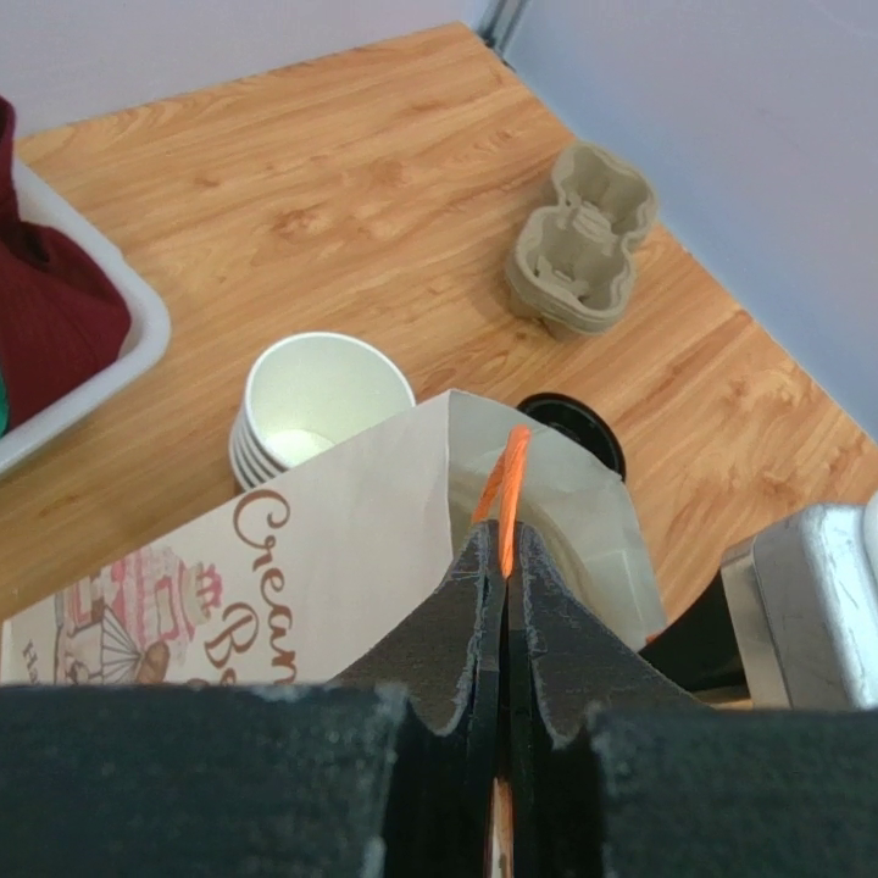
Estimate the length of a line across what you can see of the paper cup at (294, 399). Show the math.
Physical span ≈ 8.8 cm
Endpoints: (232, 431), (382, 355)
Apparent span = √((382 - 232)² + (431 - 355)²) = 168 px
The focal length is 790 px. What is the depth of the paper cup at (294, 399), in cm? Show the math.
Distance = focal length × physical span / apparent span = 790 × 8.8 / 168 = 41.4 cm
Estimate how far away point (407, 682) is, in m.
0.076
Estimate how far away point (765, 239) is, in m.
0.830
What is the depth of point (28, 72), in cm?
53.7
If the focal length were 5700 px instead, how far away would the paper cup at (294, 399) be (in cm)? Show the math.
Distance = focal length × physical span / apparent span = 5700 × 8.8 / 168 = 298.6 cm
